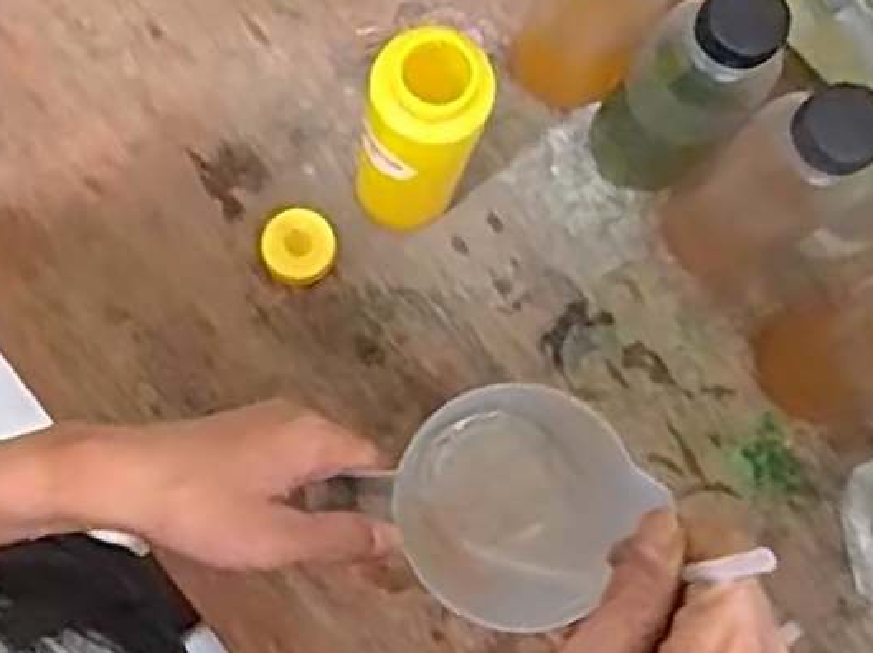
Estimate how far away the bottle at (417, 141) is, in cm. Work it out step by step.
Edges: (457, 30), (378, 226)
True span ≈ 11.2 cm
Span in pixels = sqrt((457 - 378)^2 + (226 - 30)^2) = 211 px
Focal length ≈ 1210 px
Distance from the camera = focal length * true span / span in pixels = 1210 * 11.2 / 211 = 64.2 cm
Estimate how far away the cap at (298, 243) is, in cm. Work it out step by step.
Edges: (298, 206), (298, 289)
True span ≈ 4.9 cm
Span in pixels = 289 - 206 = 83 px
Distance from the camera = focal length * true span / span in pixels = 1210 * 4.9 / 83 = 71.4 cm
